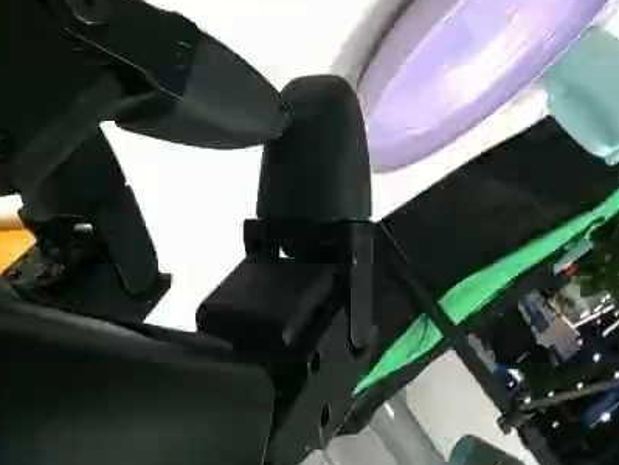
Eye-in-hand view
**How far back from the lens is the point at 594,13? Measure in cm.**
37.3 cm

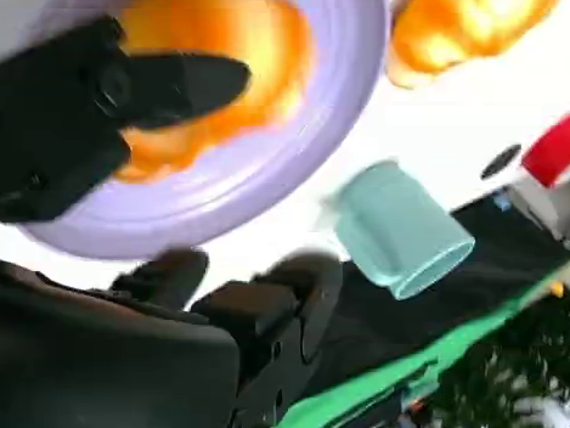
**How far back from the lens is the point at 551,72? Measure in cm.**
46.2 cm

